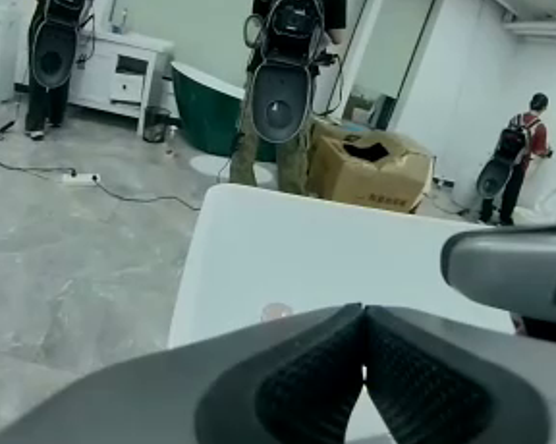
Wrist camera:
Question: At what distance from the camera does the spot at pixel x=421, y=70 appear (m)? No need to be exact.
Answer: 2.99 m

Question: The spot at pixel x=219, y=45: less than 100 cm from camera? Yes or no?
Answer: no

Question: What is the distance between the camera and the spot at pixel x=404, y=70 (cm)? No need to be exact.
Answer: 310 cm

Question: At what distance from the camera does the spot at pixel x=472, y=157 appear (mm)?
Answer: 3595 mm

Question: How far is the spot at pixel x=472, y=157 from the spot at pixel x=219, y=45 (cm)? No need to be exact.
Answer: 376 cm

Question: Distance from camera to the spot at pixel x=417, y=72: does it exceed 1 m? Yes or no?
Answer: yes

